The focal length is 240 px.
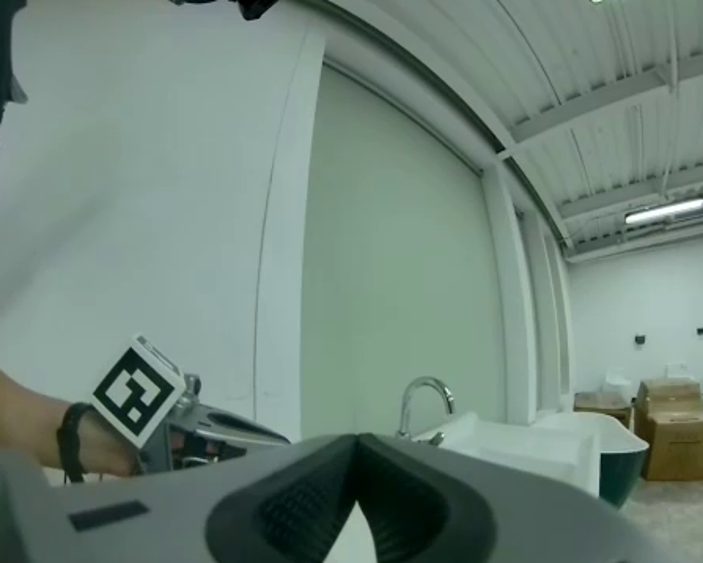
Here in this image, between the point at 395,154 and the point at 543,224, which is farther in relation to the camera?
the point at 543,224

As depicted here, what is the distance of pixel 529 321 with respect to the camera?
5.109 ft

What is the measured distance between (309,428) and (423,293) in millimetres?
745

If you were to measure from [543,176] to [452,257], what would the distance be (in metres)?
2.375

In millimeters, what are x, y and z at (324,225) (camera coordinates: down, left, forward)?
(-193, 91, 811)

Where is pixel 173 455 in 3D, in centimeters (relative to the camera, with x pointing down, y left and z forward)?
(14.5, 15.6, 14.3)

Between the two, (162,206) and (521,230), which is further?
(521,230)

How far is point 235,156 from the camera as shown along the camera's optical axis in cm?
50.8

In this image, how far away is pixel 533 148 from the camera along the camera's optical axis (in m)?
2.008

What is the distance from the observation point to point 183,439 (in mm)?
148

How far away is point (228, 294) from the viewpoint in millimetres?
434

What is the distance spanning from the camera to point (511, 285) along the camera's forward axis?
1643 mm

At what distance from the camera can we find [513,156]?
191.5 centimetres

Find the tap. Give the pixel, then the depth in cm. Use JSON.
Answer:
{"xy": [449, 400], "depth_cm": 46.0}

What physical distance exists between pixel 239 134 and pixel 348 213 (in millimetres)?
467

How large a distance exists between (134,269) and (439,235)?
1.298m

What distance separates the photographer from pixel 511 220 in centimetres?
178.1

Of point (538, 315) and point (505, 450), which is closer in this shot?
point (505, 450)
